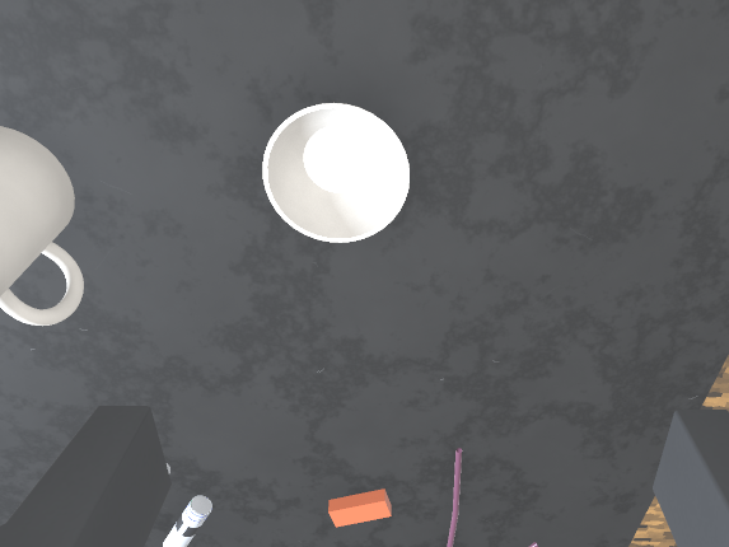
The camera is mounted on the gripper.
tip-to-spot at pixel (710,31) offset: right by 179mm, then up by 22mm, then forward by 333mm
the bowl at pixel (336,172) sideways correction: left by 51mm
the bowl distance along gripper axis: 320mm
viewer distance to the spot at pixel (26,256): 360mm
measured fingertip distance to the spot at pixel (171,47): 347mm
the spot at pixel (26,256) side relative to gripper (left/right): left
